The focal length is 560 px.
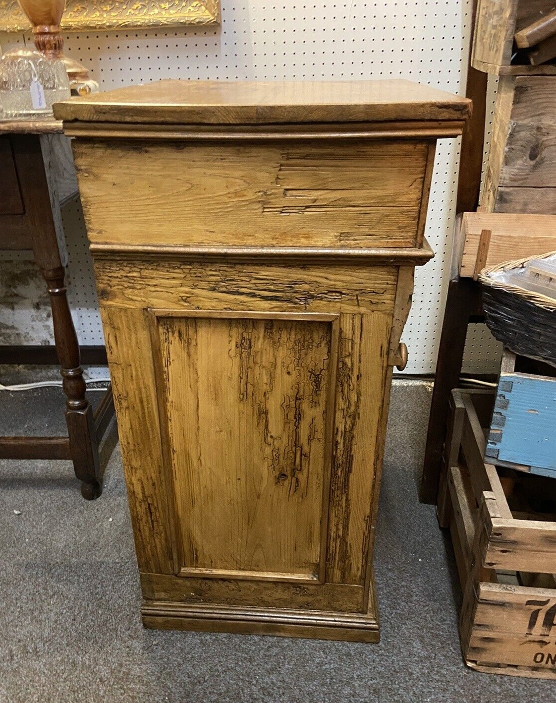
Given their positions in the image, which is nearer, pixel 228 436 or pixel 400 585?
pixel 228 436

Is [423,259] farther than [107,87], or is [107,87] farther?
[107,87]

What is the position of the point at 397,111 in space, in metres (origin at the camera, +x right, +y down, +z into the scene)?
(0.14, -0.29, 0.68)

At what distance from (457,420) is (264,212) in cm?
71

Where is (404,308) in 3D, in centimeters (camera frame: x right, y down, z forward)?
(18, -6, 81)

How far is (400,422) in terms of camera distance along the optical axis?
1721mm

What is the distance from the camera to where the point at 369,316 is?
822 millimetres

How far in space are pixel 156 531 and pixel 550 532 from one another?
68 centimetres

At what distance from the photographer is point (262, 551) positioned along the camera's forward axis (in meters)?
1.04

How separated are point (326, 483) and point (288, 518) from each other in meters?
0.11

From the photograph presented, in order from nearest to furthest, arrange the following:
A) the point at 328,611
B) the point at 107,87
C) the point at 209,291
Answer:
the point at 209,291 < the point at 328,611 < the point at 107,87

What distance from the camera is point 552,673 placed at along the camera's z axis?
1.01 m

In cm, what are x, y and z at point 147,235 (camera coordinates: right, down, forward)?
(-18, -16, 79)

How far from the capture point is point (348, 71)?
1.49 metres

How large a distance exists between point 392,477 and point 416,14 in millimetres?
1204

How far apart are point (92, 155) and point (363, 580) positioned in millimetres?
848

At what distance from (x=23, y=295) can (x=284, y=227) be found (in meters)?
1.37

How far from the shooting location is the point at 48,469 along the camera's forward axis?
61.3 inches

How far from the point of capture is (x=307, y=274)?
2.62 feet

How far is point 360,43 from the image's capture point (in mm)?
1463

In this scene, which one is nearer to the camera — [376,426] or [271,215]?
[271,215]

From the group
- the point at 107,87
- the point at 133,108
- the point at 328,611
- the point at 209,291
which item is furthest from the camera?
the point at 107,87

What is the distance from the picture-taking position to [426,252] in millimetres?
767
